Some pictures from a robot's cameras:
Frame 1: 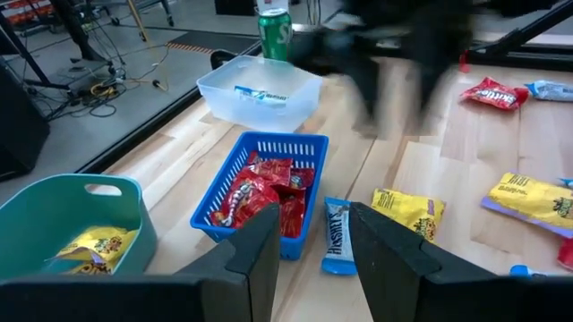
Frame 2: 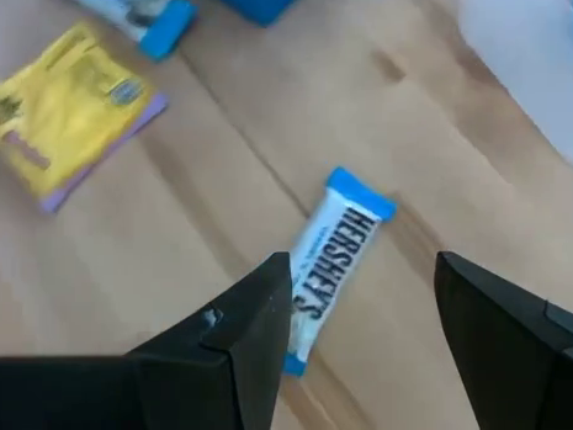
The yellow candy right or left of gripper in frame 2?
left

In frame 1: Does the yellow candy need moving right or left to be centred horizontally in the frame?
left

